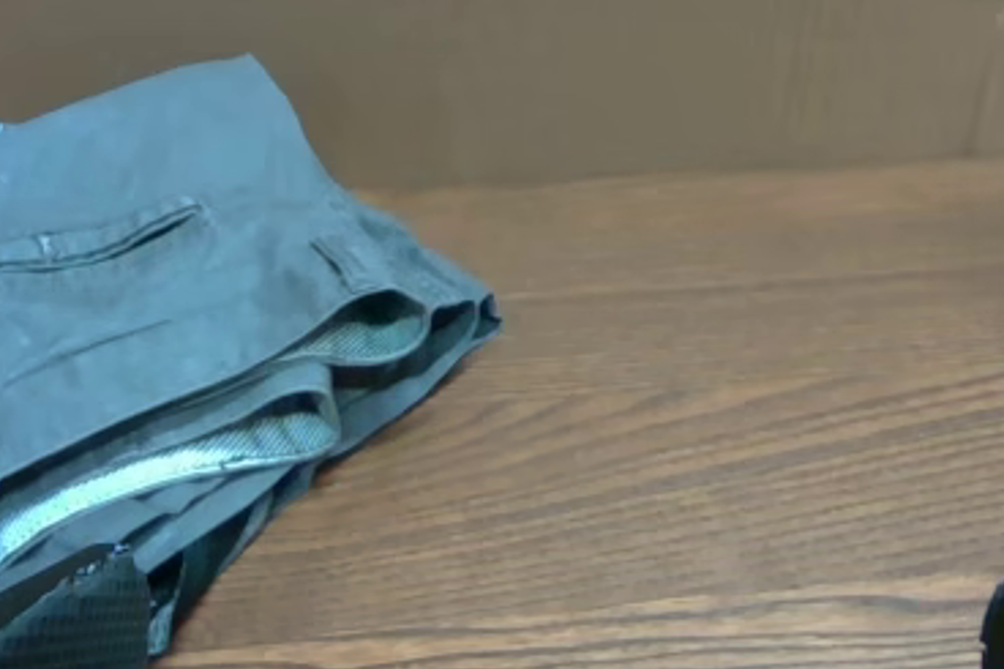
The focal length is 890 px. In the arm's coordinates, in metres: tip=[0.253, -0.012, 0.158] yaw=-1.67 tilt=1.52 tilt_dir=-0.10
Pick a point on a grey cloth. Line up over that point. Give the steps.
Grey cloth: pixel (53, 348)
Spot straight below the gripper: below the picture
Error right in the picture ≈ -0.190 m
Error up in the picture ≈ 0.205 m
Picture right, in the arm's axes = (cos(yaw), sin(yaw)) = (cos(-1.67), sin(-1.67)) = (-0.099, -0.995)
Picture up, in the arm's axes = (-sin(yaw), cos(yaw)) = (0.995, -0.099)
Move = error right × picture right + error up × picture up = -0.190 × (-0.099, -0.995) + 0.205 × (0.995, -0.099) = (0.223, 0.169) m
New position = tip + move = (0.253, -0.012) + (0.223, 0.169) = (0.476, 0.157) m
Length of the move = √(0.223² + 0.169²) = 0.280 m
Lined up before the move (within 0.02 m)? 0.280 ≥ 0.02, so no
